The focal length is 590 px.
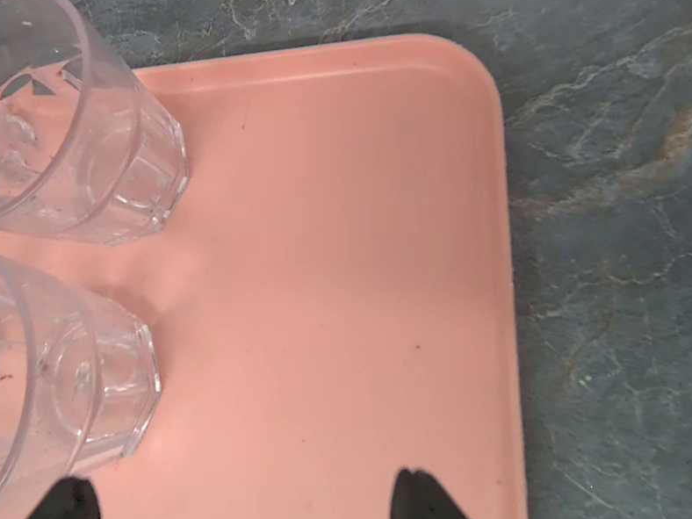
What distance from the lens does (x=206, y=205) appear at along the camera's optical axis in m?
0.257

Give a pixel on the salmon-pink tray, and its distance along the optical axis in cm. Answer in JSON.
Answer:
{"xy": [328, 235], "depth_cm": 24.3}

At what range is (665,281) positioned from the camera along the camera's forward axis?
220 mm

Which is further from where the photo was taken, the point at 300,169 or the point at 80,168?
the point at 300,169

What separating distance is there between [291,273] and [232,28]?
0.117 m

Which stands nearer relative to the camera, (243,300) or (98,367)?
(98,367)

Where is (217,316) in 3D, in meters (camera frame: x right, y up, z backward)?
(-0.056, -0.022, -0.249)

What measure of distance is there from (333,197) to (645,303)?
0.366ft

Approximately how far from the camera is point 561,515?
21.7 centimetres

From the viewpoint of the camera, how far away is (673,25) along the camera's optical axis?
0.230 meters

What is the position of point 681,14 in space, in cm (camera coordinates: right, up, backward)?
(12.0, 8.5, -23.0)

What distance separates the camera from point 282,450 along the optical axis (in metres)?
0.235

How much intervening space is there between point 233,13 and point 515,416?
7.89 inches

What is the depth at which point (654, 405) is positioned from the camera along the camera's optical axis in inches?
8.51

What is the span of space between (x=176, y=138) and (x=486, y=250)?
136 millimetres

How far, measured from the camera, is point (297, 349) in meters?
0.239

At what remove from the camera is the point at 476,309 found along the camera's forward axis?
0.744 ft

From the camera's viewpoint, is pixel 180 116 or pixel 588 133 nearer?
pixel 588 133
